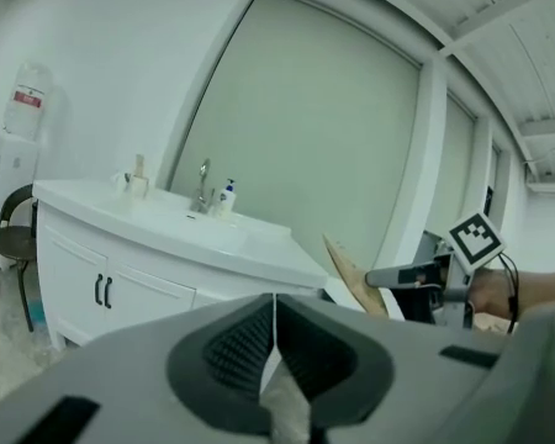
**Question:** Is it the case that point <290, 209> is closer to the camera than the box @ <354, 275>?
(A) No
(B) Yes
**Answer:** (A) No

**Question:** How far does point <417, 152> sit from point <312, 35>?
(A) 1.195 metres
(B) 0.514 metres
(C) 0.784 metres
**Answer:** (A) 1.195 metres

**Question:** What's the camera depth reading for point <213, 164>?
(A) 3.204 metres
(B) 1.037 metres
(C) 1.822 metres
**Answer:** (B) 1.037 metres

**Question:** Now find how far the box @ <354, 275> is from point <315, 275>.
(A) 0.309 metres
(B) 0.167 metres
(C) 0.090 metres
**Answer:** (A) 0.309 metres

